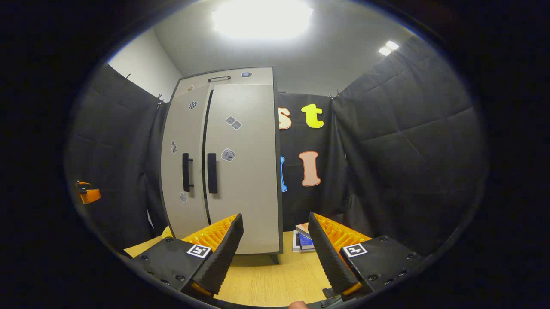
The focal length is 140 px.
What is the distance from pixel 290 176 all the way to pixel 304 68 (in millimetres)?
1558

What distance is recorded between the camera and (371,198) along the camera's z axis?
75.5 cm

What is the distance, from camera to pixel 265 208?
1.478 feet

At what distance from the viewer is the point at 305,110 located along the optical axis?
1.216m

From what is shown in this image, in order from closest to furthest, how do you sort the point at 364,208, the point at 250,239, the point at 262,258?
1. the point at 250,239
2. the point at 262,258
3. the point at 364,208

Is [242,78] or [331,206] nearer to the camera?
[242,78]

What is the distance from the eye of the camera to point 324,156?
1141mm

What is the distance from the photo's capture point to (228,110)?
1.563 feet

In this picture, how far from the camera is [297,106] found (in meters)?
1.224

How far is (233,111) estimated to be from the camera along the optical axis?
1.570 ft

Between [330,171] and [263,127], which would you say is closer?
[263,127]

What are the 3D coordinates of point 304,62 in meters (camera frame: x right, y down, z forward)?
(0.362, -1.383, 1.316)

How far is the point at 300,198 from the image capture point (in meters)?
1.064

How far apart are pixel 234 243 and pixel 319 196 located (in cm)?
108.5

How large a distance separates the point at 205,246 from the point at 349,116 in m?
1.219

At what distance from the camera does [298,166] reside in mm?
1109

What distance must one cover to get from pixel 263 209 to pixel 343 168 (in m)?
0.886

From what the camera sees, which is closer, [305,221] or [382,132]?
[382,132]

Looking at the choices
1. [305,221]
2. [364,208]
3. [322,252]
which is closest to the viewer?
[322,252]

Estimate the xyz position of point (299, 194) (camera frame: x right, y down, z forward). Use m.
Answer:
(0.189, 0.338, 1.068)

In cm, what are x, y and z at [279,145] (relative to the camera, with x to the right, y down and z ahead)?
(1.1, -5.1, 49.0)

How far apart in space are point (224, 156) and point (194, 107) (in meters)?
0.290

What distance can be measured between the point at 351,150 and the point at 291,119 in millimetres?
604
